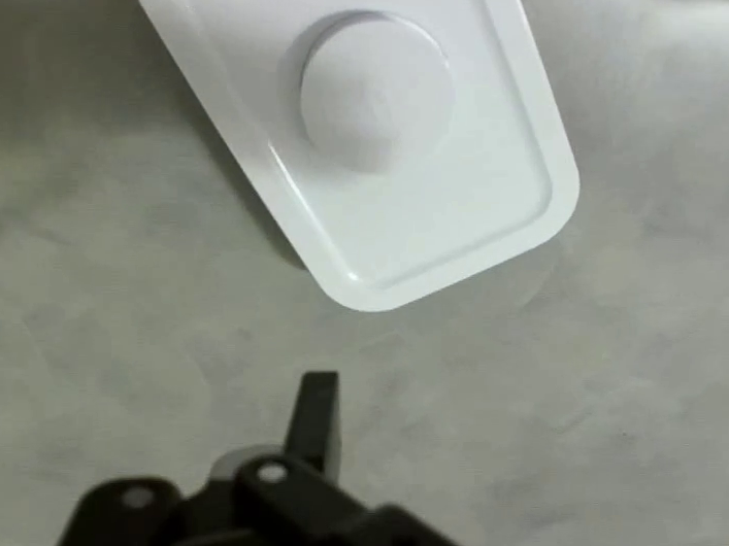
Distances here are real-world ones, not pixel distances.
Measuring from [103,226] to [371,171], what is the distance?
12.0cm

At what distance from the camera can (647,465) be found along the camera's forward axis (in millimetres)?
394

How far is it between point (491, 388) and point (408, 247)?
110mm

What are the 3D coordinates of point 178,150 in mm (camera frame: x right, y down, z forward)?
(-71, -47, 298)

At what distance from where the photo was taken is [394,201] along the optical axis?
0.277 meters

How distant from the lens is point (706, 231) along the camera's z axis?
0.323 meters

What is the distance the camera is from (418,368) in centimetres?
35.6

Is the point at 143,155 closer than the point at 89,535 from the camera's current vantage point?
No

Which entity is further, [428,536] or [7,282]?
[7,282]

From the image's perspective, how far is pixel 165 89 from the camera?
286 millimetres

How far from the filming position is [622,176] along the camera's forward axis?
0.309 meters

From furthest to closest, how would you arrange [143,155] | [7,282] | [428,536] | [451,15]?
[7,282] → [143,155] → [451,15] → [428,536]

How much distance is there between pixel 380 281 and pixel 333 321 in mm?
52

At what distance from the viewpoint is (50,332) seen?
1.112 ft

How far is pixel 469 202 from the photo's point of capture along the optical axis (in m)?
0.278

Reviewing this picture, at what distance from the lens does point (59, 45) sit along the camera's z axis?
277 millimetres

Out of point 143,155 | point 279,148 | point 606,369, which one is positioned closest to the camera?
point 279,148

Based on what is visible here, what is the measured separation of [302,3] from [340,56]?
0.065 ft

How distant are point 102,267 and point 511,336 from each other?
0.182 m

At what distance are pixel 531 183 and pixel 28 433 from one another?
0.862 feet

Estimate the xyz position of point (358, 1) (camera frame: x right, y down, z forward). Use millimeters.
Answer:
(-2, -85, 243)

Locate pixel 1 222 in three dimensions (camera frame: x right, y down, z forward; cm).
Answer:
(-14.3, -2.0, 31.1)

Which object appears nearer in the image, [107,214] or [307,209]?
[307,209]
